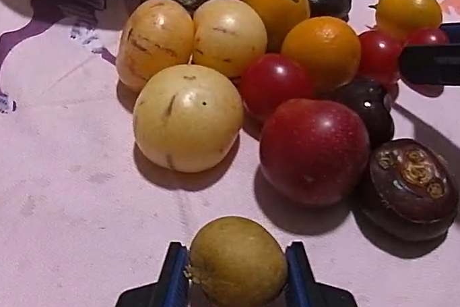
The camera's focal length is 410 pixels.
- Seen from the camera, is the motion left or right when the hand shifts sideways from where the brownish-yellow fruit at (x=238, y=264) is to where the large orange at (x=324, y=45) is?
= right
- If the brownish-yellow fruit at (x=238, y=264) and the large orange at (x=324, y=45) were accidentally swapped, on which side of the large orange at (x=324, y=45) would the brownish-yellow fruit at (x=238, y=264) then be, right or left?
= right
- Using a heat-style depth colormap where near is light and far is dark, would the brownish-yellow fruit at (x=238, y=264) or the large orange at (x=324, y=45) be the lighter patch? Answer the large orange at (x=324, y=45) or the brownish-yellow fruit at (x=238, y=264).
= the brownish-yellow fruit
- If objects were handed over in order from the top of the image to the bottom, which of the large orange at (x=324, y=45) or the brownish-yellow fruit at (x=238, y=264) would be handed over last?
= the brownish-yellow fruit
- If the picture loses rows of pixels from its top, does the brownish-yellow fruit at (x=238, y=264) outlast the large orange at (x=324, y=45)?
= yes
